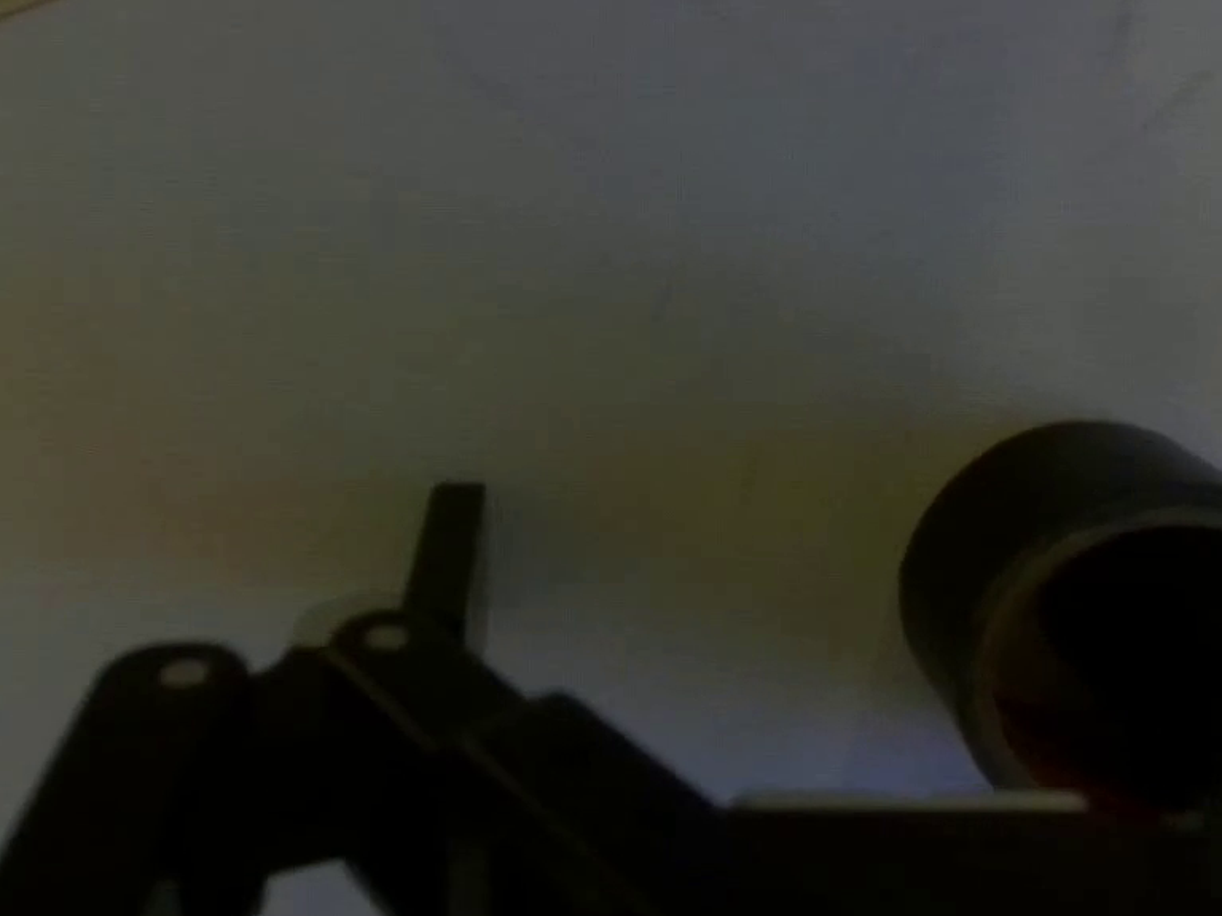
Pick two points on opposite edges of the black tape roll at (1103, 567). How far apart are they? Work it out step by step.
True size: about 4.6 cm
Edges: (975, 756), (1221, 472)
Apparent size = sqrt((1221 - 975)^2 + (756 - 472)^2) = 376 px
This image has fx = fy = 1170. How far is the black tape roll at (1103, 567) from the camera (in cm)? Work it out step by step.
Distance = focal length * true size / apparent size = 1170 * 4.6 / 376 = 14.3 cm
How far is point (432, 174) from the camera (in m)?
0.150
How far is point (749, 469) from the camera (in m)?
0.159
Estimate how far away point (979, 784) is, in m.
0.172
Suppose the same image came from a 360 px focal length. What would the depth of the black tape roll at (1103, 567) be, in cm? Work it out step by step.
Distance = focal length * true size / apparent size = 360 * 4.6 / 376 = 4.4 cm
